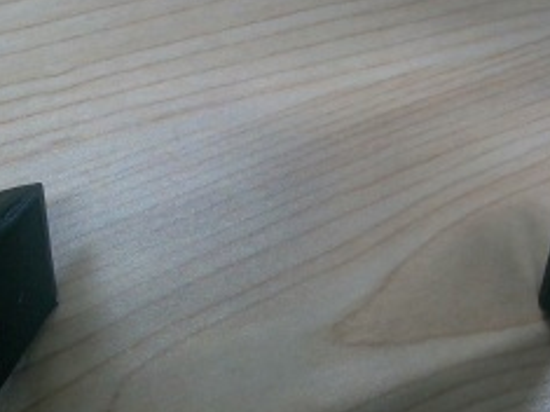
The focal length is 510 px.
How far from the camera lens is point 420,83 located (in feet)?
0.40

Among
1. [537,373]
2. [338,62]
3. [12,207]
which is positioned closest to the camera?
[12,207]

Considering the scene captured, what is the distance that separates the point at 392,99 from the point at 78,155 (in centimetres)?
7.2

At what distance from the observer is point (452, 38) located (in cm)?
12.6

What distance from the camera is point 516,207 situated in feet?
0.36

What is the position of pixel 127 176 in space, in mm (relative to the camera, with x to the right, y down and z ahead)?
(-32, -6, 108)

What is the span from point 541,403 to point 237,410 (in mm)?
55

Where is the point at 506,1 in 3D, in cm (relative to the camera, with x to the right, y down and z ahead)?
(6.0, -5.3, 13.2)

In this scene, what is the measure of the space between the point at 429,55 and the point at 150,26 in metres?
0.07

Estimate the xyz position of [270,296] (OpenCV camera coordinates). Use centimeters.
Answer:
(-0.1, 1.7, 9.9)

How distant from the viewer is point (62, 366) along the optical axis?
9.2 cm

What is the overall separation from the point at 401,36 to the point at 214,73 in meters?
0.05

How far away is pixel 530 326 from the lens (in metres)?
0.10

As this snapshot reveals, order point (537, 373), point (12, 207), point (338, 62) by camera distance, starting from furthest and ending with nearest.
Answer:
1. point (338, 62)
2. point (537, 373)
3. point (12, 207)

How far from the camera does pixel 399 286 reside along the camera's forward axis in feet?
0.33

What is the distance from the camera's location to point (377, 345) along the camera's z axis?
9.7 cm

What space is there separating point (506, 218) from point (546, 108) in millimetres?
31

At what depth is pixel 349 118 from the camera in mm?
116

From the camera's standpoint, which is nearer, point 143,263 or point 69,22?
point 143,263

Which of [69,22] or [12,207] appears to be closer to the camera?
[12,207]

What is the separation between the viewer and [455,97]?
0.12 meters

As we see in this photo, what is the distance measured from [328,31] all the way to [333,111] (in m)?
0.02
